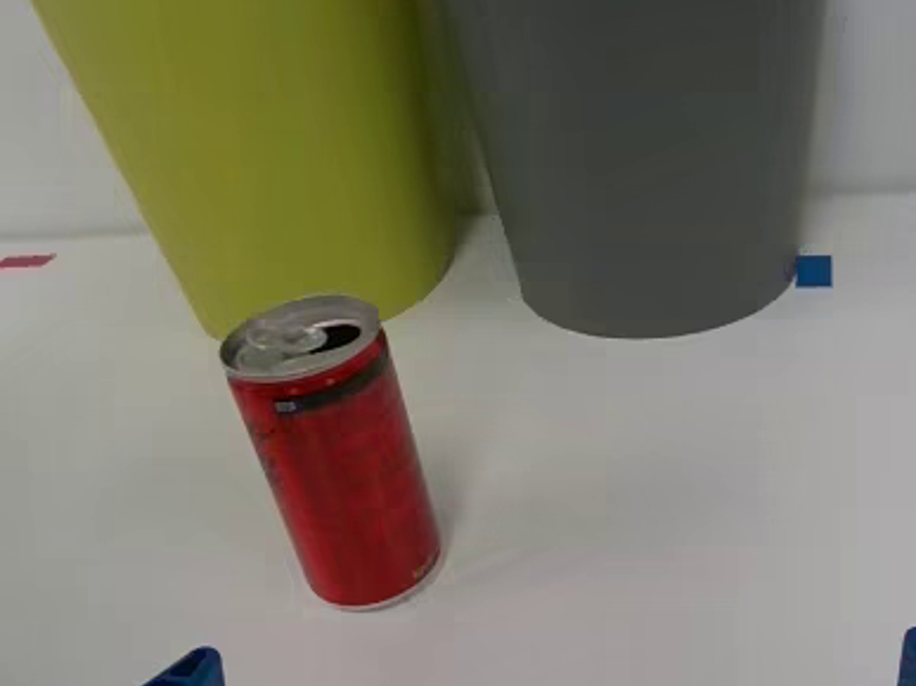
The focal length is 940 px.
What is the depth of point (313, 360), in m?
0.286
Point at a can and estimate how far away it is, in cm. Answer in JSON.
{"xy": [332, 455], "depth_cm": 29.5}
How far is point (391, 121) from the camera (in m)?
0.481
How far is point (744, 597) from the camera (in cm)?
31.8
